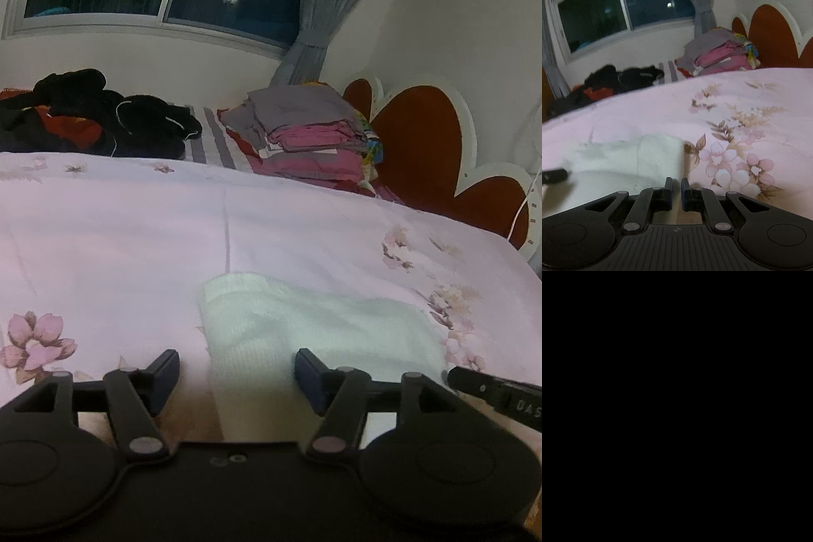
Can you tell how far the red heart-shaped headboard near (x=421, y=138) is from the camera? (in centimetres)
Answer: 119.5 cm
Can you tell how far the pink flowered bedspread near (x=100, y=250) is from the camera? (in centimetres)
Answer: 21.9 cm
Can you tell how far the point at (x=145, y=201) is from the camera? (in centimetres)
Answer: 28.2 cm
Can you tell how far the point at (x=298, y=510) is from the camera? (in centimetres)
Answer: 4.2 cm
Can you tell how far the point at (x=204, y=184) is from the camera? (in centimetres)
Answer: 33.9 cm
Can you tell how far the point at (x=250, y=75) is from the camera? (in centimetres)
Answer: 153.8 cm
